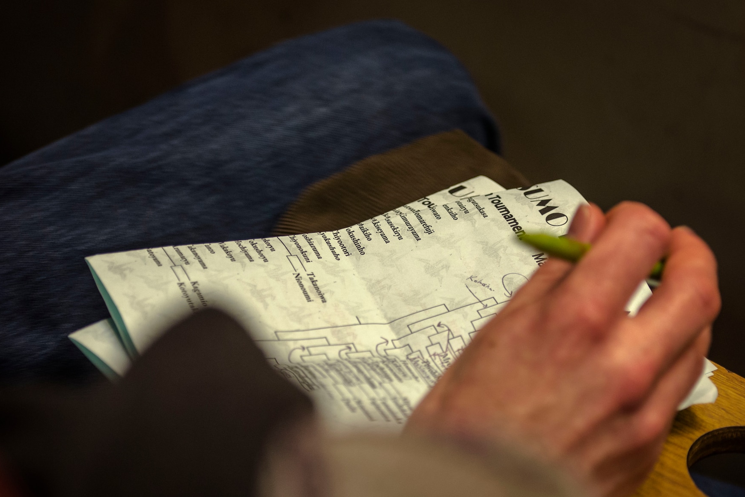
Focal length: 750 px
[request] What is the maximum extent of the folded paper program at pixel 347,295?
[reply] 29.8 centimetres
[request] What depth does the camera see the green pen at pixel 575,251 at?
[reply] 31.7 centimetres
[request] Quick check: width of the green pen at pixel 575,251?
[reply] 0.8 centimetres
